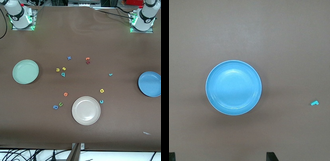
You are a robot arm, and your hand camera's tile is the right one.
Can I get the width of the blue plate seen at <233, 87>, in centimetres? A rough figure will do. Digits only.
20
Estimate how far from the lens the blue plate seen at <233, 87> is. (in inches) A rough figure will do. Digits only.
22
